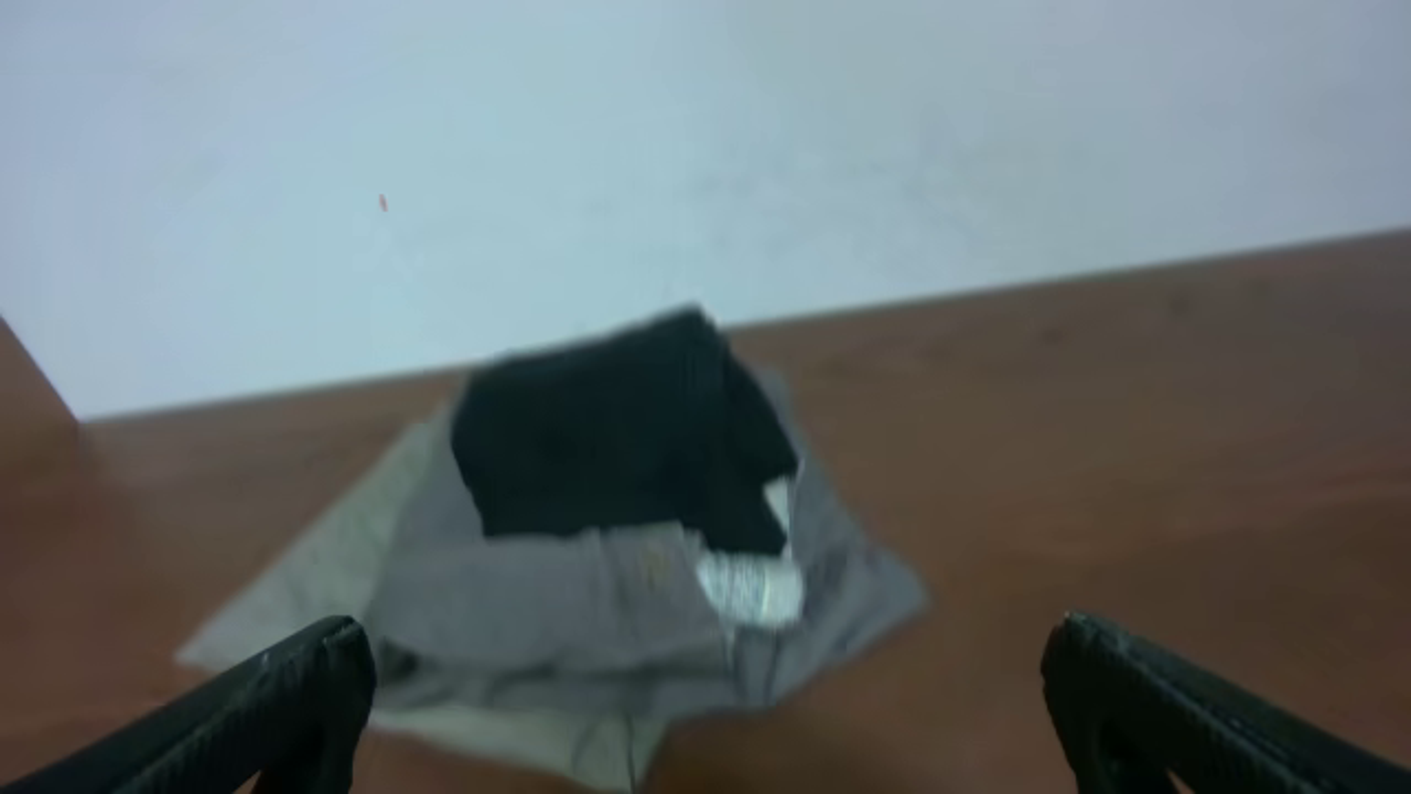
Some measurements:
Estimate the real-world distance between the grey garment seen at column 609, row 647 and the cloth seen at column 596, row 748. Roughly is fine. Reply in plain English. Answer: The real-world distance between the grey garment seen at column 609, row 647 and the cloth seen at column 596, row 748 is approximately 62 millimetres.
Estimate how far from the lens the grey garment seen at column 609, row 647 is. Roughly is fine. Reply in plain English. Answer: The distance between the lens and the grey garment seen at column 609, row 647 is 307 millimetres.
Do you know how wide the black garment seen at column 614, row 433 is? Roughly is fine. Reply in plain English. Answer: The black garment seen at column 614, row 433 is approximately 192 millimetres in width.
